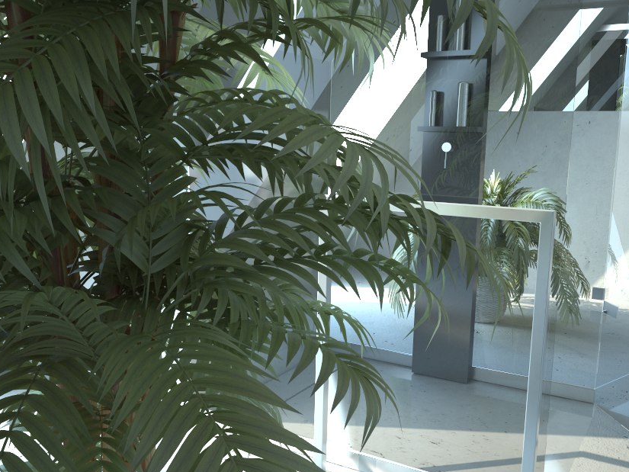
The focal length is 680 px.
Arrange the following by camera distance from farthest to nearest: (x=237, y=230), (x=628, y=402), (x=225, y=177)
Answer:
1. (x=628, y=402)
2. (x=225, y=177)
3. (x=237, y=230)

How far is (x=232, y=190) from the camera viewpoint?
7.27 ft

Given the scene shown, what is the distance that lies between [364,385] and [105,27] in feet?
1.47

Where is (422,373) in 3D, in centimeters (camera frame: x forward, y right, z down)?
(196, 31, 40)

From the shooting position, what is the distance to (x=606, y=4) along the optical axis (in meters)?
2.52

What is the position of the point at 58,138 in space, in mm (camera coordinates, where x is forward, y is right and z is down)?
(887, -339, -129)

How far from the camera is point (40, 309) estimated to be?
717 millimetres

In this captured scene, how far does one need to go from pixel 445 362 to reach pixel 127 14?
4.78ft

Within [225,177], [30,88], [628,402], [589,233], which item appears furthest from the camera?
[589,233]

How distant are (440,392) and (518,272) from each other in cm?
42

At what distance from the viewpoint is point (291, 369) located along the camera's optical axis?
2.18 meters

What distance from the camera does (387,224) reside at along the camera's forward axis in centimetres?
80

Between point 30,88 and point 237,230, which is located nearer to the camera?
point 30,88

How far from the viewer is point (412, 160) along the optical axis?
190 centimetres

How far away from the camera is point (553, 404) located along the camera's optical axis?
8.82ft

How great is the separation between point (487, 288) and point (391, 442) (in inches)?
22.4

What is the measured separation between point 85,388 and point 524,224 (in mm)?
1254

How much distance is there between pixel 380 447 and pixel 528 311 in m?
0.63

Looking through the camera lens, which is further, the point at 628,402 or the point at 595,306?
the point at 595,306

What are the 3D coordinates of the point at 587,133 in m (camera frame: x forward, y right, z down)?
(2.60, 1.04, -0.39)

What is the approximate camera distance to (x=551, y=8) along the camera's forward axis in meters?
1.68

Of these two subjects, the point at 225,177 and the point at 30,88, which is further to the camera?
the point at 225,177

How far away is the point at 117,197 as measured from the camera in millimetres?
776
